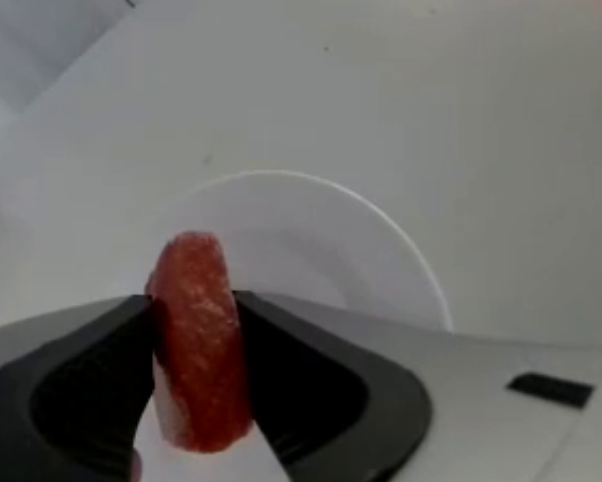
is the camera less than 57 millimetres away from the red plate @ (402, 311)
I can't spot any red plate.
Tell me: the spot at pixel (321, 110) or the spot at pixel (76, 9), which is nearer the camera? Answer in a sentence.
Of the spot at pixel (76, 9) and the spot at pixel (321, 110), the one nearer the lens is the spot at pixel (321, 110).
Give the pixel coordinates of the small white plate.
(364, 218)
